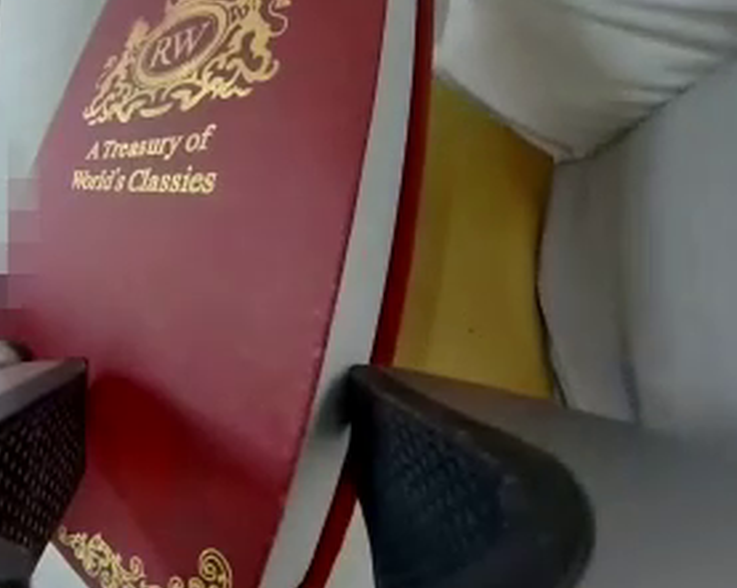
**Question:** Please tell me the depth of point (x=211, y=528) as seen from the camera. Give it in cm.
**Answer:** 8.2 cm or so.

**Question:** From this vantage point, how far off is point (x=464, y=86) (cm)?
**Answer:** That's 23.6 cm.

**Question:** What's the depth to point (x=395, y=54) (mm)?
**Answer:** Its depth is about 91 mm.

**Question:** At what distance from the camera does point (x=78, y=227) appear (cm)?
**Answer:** Estimated at 10.0 cm.

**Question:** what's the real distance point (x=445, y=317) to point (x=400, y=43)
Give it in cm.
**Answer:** I get 16.4 cm.

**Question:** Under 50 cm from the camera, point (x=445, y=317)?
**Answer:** yes

